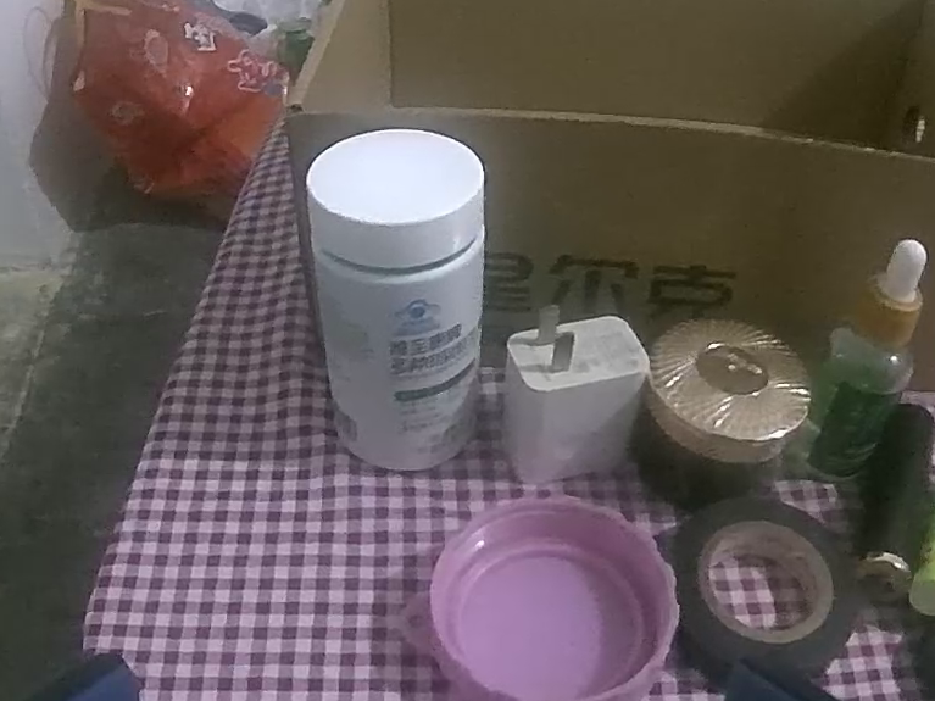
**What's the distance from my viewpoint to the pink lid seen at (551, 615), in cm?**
Looks like 28.5 centimeters.

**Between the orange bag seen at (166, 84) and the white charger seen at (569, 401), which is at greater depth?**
The orange bag, by depth.

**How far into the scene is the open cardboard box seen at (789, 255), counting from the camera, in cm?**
Its depth is about 30.9 centimeters.

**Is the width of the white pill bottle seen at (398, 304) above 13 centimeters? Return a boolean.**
False

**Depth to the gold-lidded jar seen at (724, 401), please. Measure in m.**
It's about 0.294 meters away.

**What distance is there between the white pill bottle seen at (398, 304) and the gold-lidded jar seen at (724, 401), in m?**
Approximately 0.115 meters.

